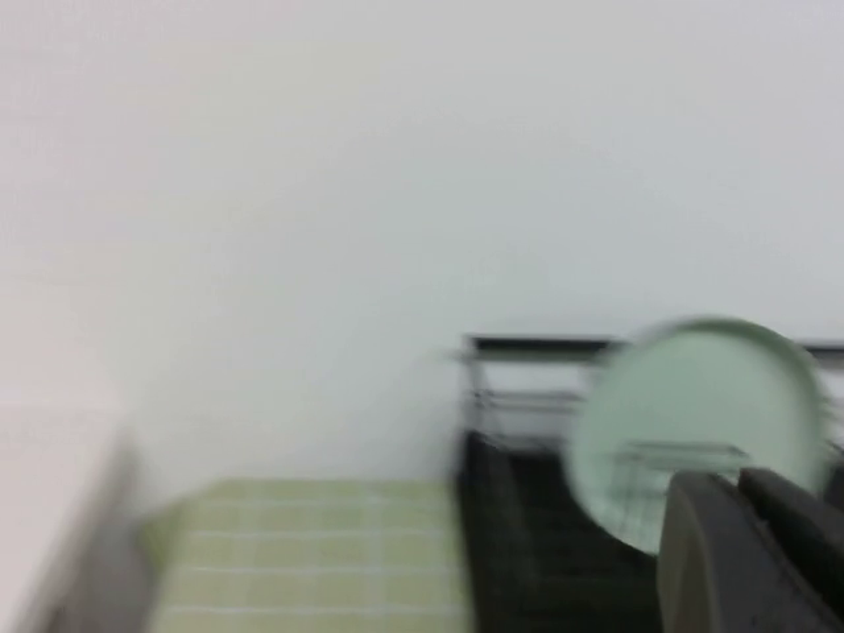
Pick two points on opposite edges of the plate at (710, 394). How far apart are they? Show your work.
True size ≈ 19.7 cm
Edge pixels: (569, 474), (819, 381)
Apparent size = sqrt((819 - 569)^2 + (474 - 381)^2) = 267 px
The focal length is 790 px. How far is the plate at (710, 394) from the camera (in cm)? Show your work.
Distance from the camera = focal length * true size / apparent size = 790 * 19.7 / 267 = 58.3 cm
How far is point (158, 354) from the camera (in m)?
0.686
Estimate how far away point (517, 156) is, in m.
0.622
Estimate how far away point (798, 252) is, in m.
0.662
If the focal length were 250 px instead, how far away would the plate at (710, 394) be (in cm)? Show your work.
Distance from the camera = focal length * true size / apparent size = 250 * 19.7 / 267 = 18.4 cm
